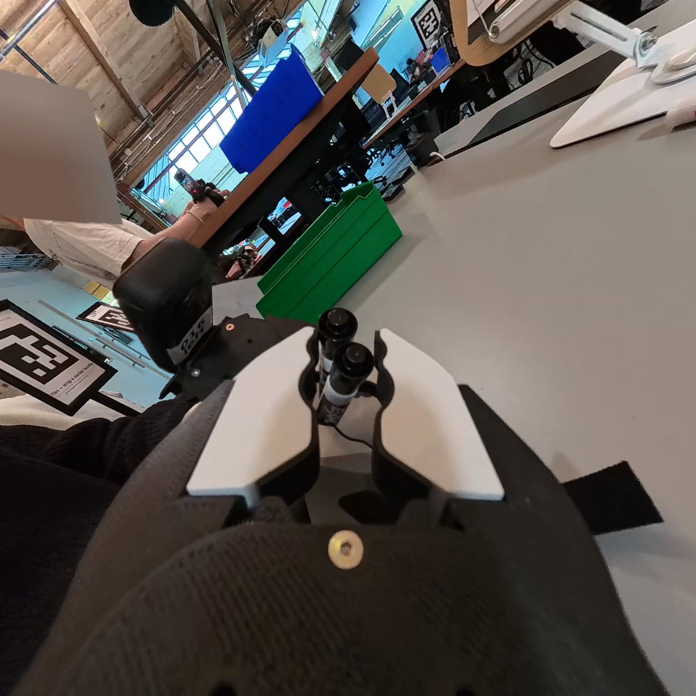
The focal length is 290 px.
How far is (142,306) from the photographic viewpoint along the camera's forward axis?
0.132 meters

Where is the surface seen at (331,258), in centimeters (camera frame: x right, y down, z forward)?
(-2.7, -15.1, 49.2)

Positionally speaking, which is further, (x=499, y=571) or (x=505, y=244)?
(x=505, y=244)

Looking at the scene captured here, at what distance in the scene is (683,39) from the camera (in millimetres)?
297

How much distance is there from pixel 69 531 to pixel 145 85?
21.834 feet

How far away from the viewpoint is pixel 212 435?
0.076 metres

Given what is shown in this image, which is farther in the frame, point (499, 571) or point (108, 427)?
point (108, 427)

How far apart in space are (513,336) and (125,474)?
0.407m

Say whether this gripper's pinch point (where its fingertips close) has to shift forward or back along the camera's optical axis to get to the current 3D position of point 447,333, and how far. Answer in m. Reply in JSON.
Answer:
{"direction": "forward", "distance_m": 0.126}

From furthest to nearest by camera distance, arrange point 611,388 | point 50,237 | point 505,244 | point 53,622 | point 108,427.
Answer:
point 50,237, point 108,427, point 505,244, point 53,622, point 611,388

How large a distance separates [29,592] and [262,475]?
0.862ft

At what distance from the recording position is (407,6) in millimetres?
4598

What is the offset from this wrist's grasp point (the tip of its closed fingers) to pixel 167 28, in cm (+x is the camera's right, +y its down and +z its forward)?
(-251.2, -444.9, 392.1)

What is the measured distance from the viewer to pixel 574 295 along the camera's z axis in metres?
0.206

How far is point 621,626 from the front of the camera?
46 mm

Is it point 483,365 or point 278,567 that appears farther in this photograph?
point 483,365

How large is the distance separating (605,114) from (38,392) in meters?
1.118

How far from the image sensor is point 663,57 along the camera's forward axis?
0.300 m

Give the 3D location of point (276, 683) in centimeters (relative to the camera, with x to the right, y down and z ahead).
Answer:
(-0.9, 4.3, 3.8)

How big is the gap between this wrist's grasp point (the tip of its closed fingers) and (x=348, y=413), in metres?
0.170

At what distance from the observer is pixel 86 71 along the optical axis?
11.635 ft

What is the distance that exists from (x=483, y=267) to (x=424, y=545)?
301mm

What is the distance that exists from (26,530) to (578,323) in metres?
0.420

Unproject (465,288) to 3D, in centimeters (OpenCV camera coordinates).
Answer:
(11.9, -6.0, 29.7)

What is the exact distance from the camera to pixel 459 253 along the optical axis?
350mm

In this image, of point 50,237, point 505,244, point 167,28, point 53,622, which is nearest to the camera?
point 53,622

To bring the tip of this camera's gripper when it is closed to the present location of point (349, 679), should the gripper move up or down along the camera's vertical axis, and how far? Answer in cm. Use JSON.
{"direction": "down", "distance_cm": 5.0}
